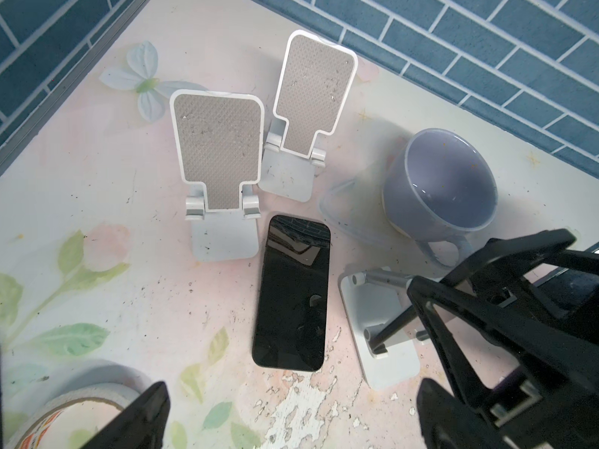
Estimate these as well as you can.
Q1. does the spot at pixel <275, 416> exceed 10 cm in distance from the camera
A1. Yes.

Q2. Is it the spot at pixel <510, 110> or the spot at pixel <440, 222> that's closer to the camera?
A2. The spot at pixel <440, 222>.

Q3. Distance of the spot at pixel <266, 308> from camera < 10 cm?
A3. No.

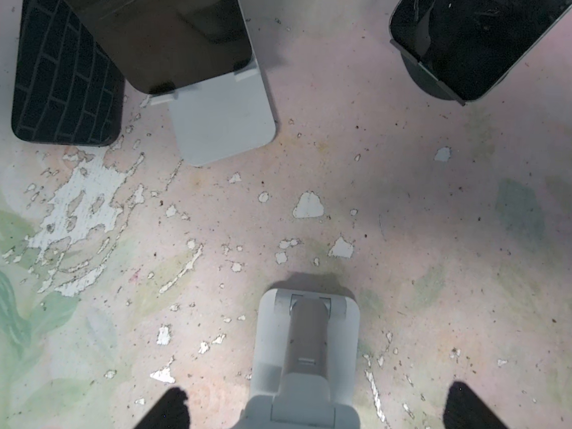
Q4. does the spot at pixel <172, 301> exceed 52 cm in distance from the camera
A4. No.

Q5. Distance of the spot at pixel <67, 346> from camera < 20 cm?
A5. No.

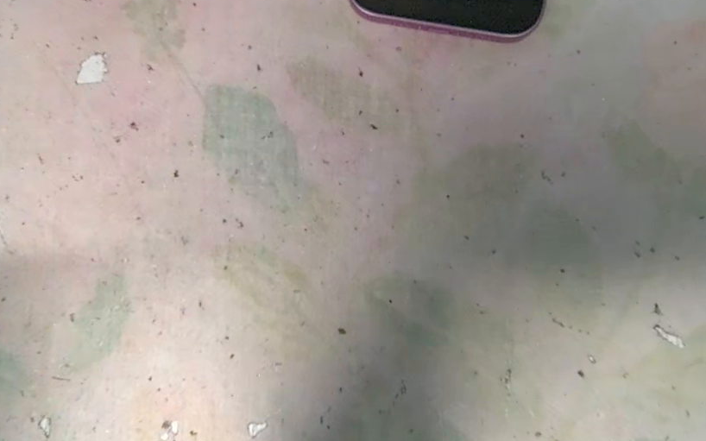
Q6. does the spot at pixel <116, 415> exceed 9 cm in distance from the camera
A6. Yes.

Q7. Distance of the spot at pixel <559, 300> from camera < 50 cm?
A7. Yes.

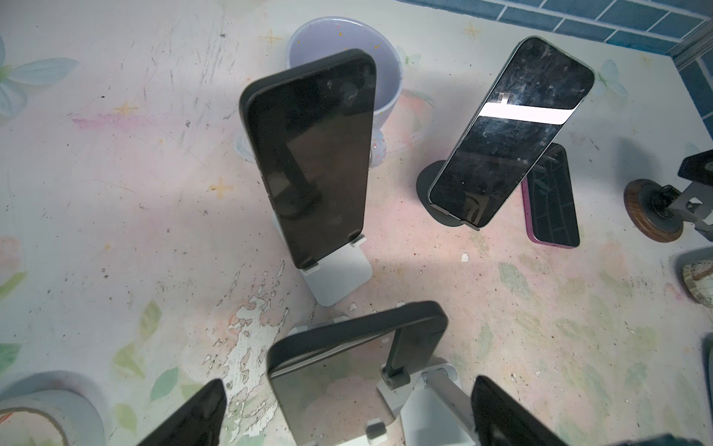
Q8. does the spot at pixel <179, 270> exceed 37 cm in distance from the camera
A8. No.

Q9. Distance of the spot at pixel <119, 79> from camera < 50 cm?
A9. Yes.

